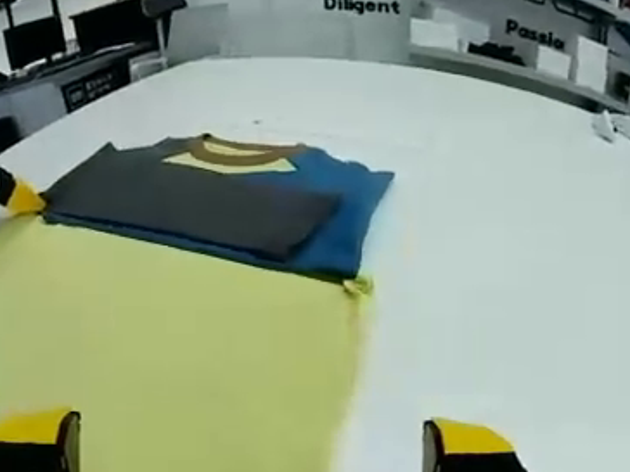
The depth of the surface at [94, 401] is 15.0 cm.
In this image, the depth of the surface at [350, 417] is roughly 15.9 cm.
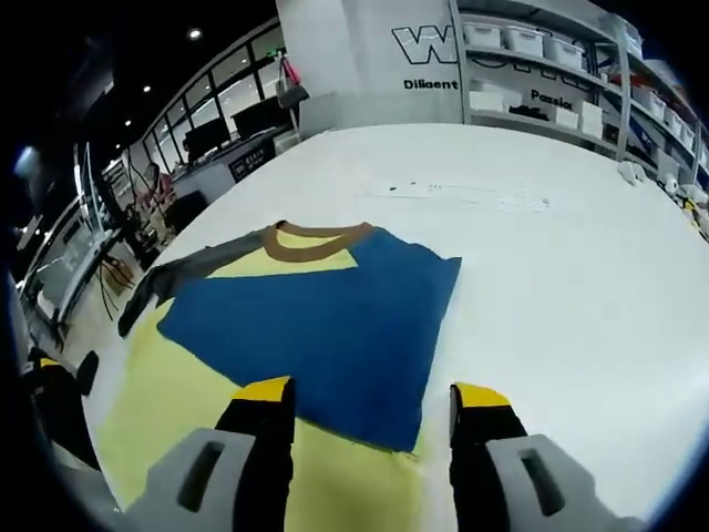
The depth of the surface at [402, 102] is 74.7 cm.
In this image, the depth of the surface at [363, 420] is roughly 11.9 cm.
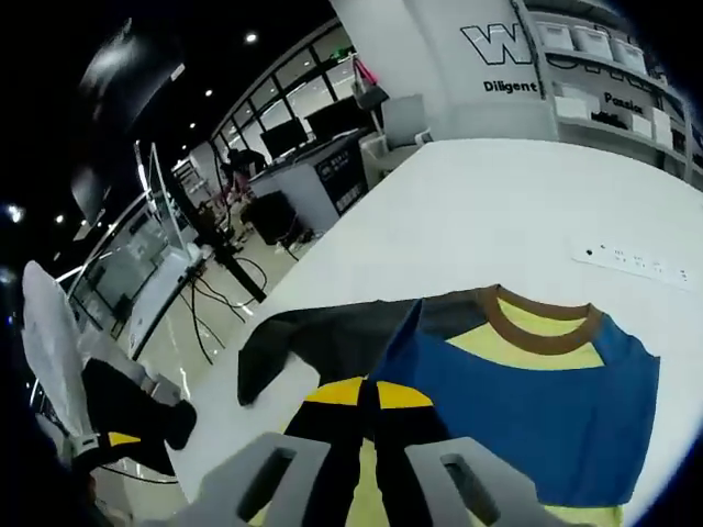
The depth of the surface at [401, 131] is 176.6 cm.
In this image, the depth of the surface at [371, 293] is roughly 31.0 cm.
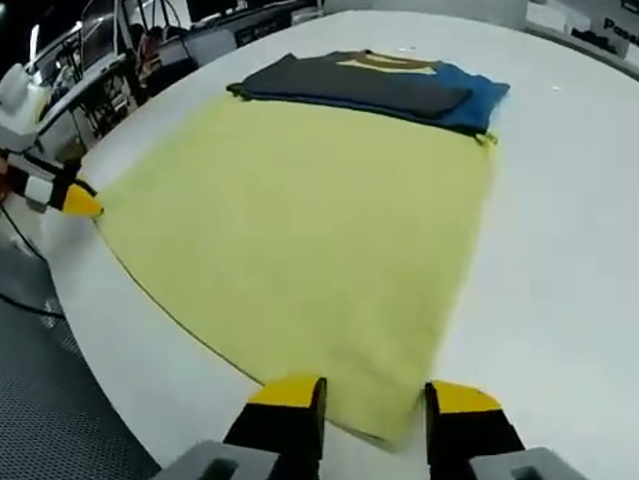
The depth of the surface at [225, 51] is 177.6 cm.
In this image, the depth of the surface at [588, 392] is roughly 8.1 cm.
